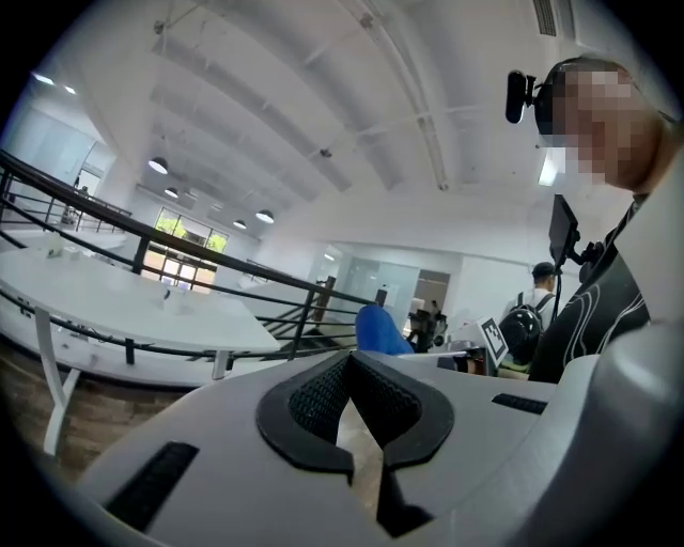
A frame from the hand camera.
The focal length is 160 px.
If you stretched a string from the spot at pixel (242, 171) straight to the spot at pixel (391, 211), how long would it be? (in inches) A straight line from the spot at pixel (242, 171) to the spot at pixel (391, 211) would be 187 in long.
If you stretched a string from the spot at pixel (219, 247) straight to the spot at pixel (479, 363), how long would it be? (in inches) A straight line from the spot at pixel (219, 247) to the spot at pixel (479, 363) would be 317 in long.
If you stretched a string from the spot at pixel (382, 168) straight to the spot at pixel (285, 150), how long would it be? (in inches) A straight line from the spot at pixel (382, 168) to the spot at pixel (285, 150) would be 96 in long.
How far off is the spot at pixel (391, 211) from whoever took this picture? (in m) The spot at pixel (391, 211) appears at a camera distance of 3.37 m.
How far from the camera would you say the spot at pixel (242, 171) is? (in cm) In this image, the depth of the spot at pixel (242, 171) is roughly 409 cm.
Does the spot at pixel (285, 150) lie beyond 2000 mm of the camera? yep
